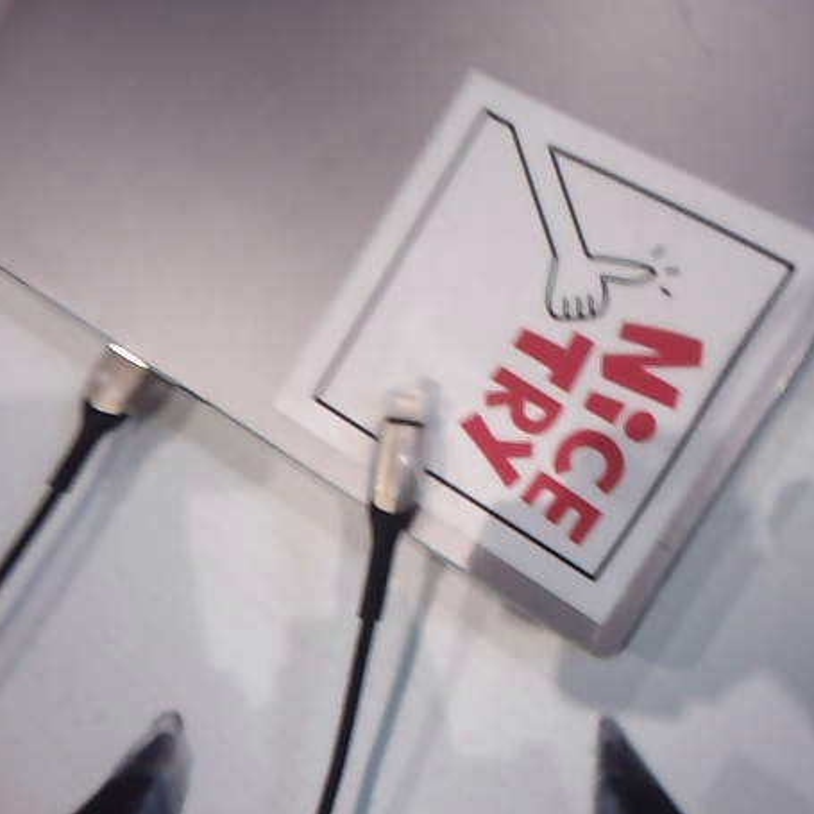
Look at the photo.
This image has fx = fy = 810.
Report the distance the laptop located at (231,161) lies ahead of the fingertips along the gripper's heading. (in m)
0.142
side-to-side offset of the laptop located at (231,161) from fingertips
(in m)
left: 0.048
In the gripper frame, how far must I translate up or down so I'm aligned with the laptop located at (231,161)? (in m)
up: 0.040
